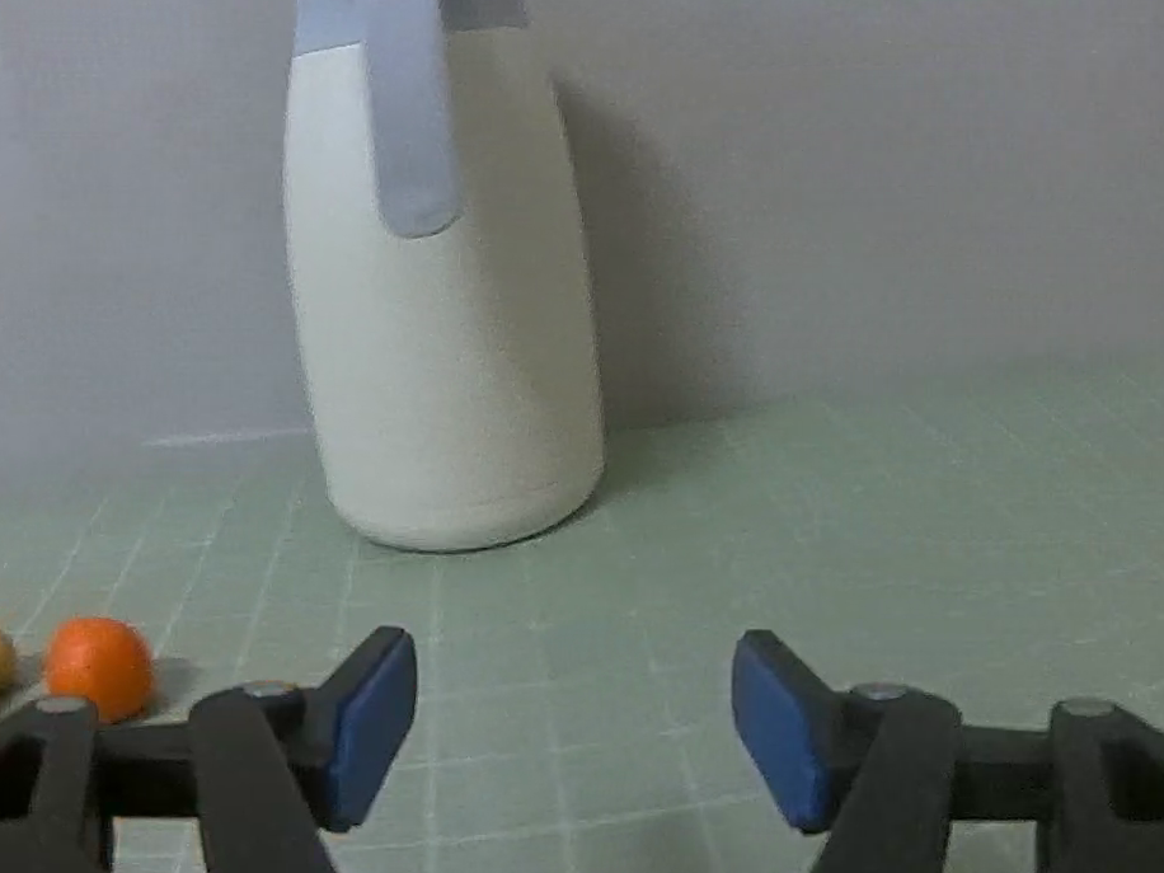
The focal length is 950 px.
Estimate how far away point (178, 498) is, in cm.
45.9
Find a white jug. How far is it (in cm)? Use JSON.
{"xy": [447, 275], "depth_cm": 34.7}
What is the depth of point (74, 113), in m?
0.43
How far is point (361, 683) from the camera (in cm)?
10.8
